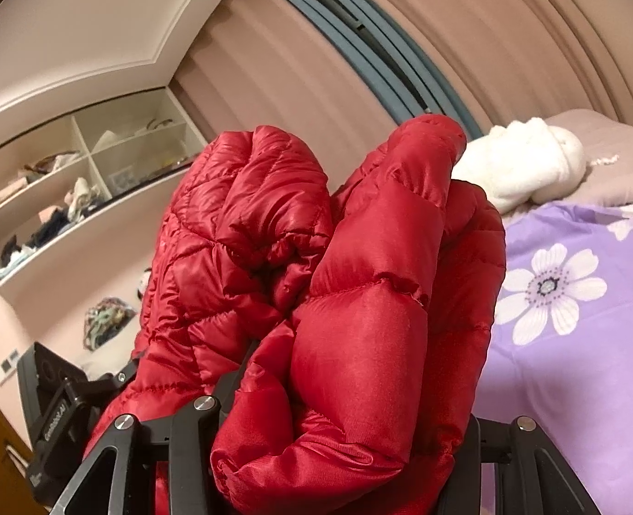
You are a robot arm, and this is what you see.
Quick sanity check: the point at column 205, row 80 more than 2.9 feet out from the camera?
yes
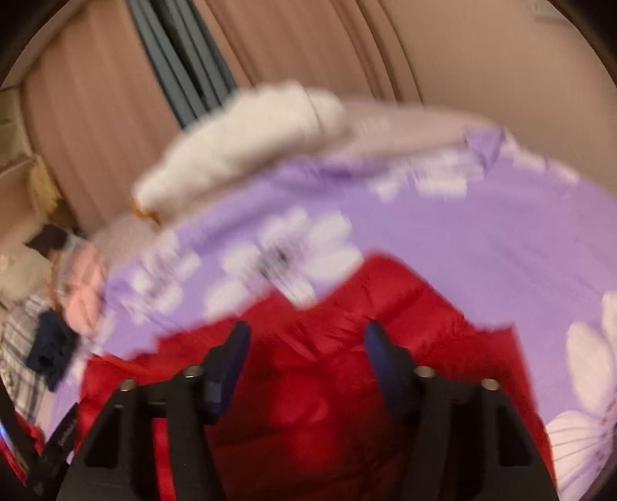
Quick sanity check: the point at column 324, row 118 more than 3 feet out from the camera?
no
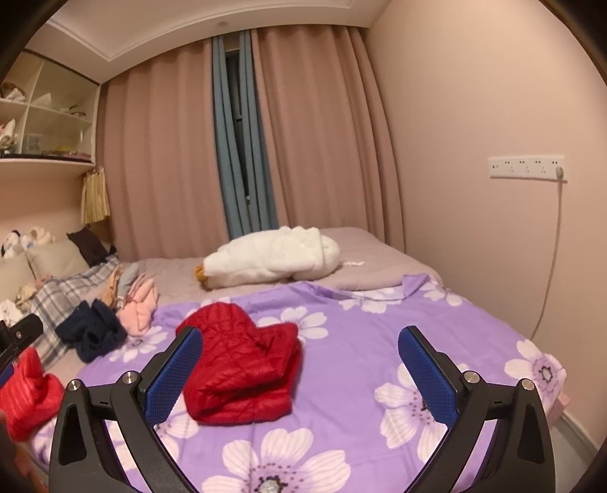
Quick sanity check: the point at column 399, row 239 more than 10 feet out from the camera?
no
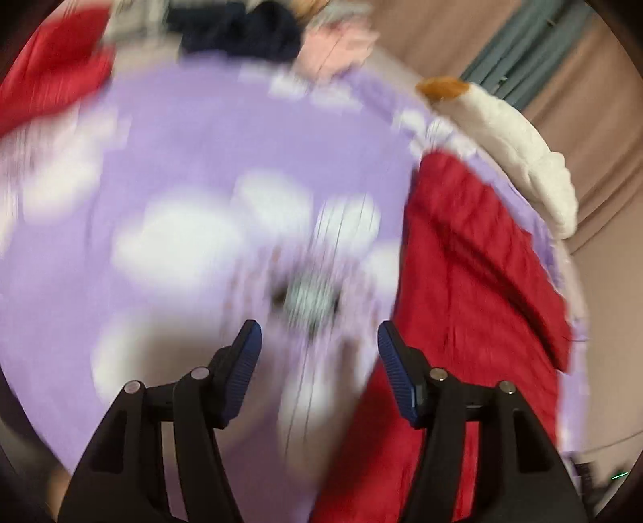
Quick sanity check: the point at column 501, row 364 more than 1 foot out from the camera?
no
